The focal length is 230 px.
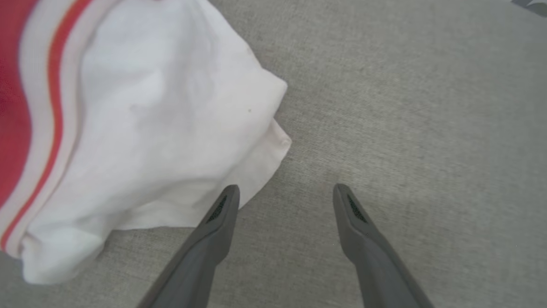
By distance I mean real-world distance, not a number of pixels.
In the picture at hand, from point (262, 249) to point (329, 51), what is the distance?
130 mm

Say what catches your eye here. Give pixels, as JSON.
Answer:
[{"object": "white panel", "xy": [145, 124]}]

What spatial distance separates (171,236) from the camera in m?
0.12

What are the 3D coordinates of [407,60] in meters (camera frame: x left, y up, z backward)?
(-0.093, 0.065, -0.156)

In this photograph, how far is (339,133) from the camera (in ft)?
0.45

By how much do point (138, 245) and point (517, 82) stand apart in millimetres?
278

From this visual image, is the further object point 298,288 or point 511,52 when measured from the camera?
point 511,52

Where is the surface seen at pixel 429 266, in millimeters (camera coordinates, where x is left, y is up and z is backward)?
(-87, -63, -125)

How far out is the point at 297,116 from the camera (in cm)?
13.8

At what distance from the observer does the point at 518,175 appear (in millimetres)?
144

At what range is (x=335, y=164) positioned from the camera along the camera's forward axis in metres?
0.13

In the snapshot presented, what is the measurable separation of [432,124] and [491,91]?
6.2 cm

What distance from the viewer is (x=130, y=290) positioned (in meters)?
0.12

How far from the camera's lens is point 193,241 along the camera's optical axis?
7.6cm

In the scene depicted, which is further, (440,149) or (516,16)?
(516,16)

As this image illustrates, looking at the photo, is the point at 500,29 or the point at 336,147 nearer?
the point at 336,147

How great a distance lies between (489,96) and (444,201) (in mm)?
90

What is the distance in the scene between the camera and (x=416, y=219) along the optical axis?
0.426 feet
